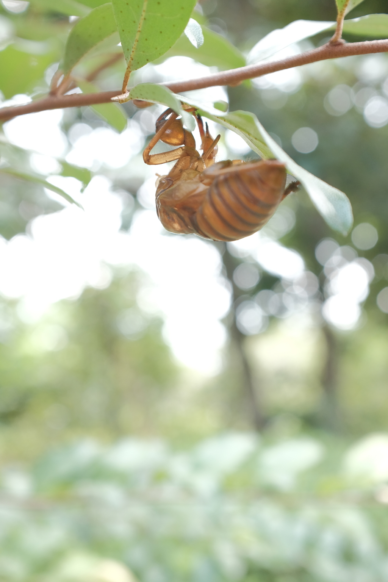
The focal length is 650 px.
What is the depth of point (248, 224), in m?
0.098
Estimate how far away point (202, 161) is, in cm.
11.8
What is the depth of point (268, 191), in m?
0.097
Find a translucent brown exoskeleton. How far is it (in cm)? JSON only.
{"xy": [213, 185], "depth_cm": 10.2}
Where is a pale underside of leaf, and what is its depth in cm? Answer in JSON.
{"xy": [271, 149], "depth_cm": 7.9}
